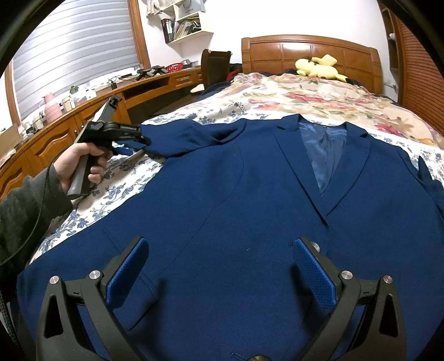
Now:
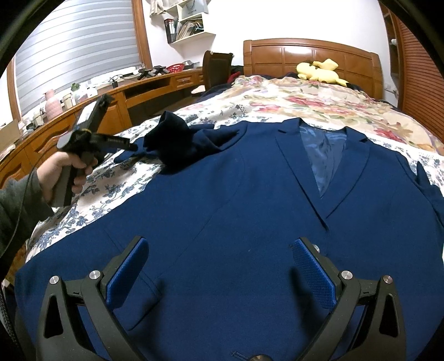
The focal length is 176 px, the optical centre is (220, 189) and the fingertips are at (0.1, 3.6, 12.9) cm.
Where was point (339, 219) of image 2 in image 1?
[340, 217]
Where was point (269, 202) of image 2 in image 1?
[270, 200]
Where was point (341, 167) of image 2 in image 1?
[341, 163]
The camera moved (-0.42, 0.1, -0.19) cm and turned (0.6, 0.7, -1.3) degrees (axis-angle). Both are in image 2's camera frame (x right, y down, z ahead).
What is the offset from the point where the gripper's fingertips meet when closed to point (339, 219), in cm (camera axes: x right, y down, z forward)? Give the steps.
Same point in image 1: (340, 217)
Lens distortion: too large to triangulate
Depth by eye: about 15.3 cm
Right of the camera: about 12.6 cm
Down from the camera: about 3.2 cm
Offset = (right, down, depth) - fingertips = (12.6, 3.2, 15.3) - (0.1, 3.6, 12.9) = (12.5, -0.4, 2.4) cm
Would the fingertips close on that exact spot? no
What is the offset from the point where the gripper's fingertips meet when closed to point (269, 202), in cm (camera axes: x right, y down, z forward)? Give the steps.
Same point in image 1: (270, 200)
Lens distortion: small
With the camera's turn undone = (270, 200) rotated by (-0.6, -0.7, 1.3) degrees = (267, 203)
Disparity in x = 267 - 269 = -2 px, too small to triangulate
Depth by eye: about 19.1 cm
Right of the camera: about 5.5 cm
Down from the camera: about 1.5 cm
Offset = (right, down, depth) - fingertips = (5.5, 1.5, 19.1) - (0.1, 3.6, 12.9) = (5.4, -2.1, 6.2) cm
Would the fingertips close on that exact spot? no
